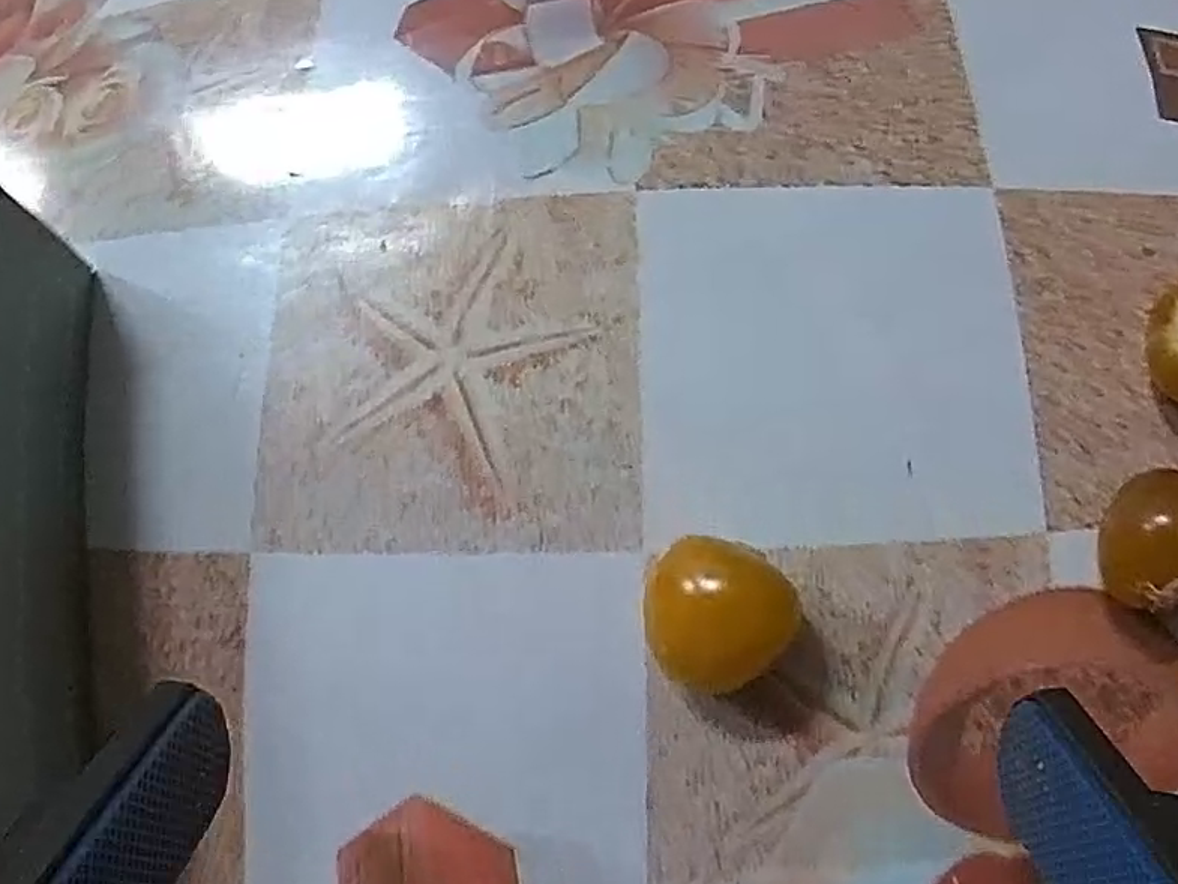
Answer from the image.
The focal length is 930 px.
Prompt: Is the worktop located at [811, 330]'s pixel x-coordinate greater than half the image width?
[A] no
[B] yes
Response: [B]

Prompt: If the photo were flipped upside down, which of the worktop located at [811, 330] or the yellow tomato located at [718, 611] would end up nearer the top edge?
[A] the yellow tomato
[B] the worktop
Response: [A]

